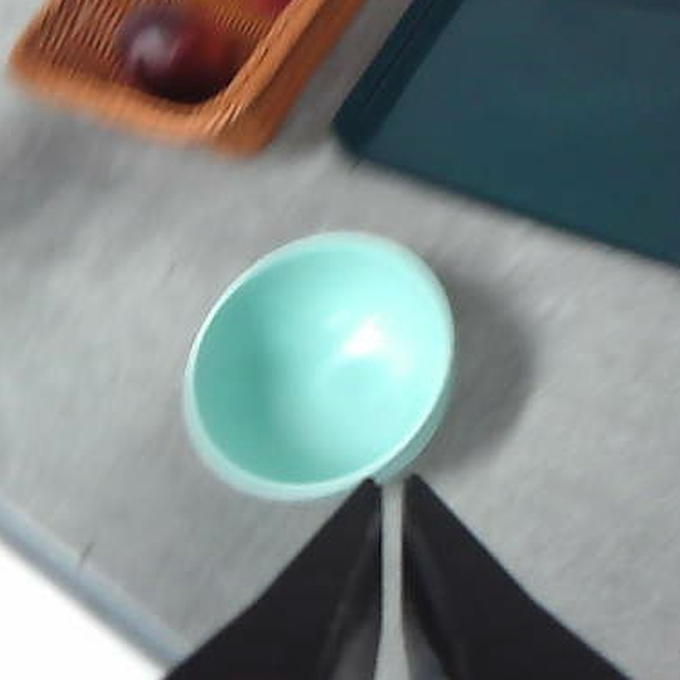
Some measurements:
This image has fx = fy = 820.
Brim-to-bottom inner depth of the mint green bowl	2.1 inches
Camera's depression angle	57 degrees
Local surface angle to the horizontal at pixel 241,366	66 degrees
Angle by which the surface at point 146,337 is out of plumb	90 degrees
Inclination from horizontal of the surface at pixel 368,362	7 degrees
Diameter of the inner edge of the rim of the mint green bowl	4.5 inches
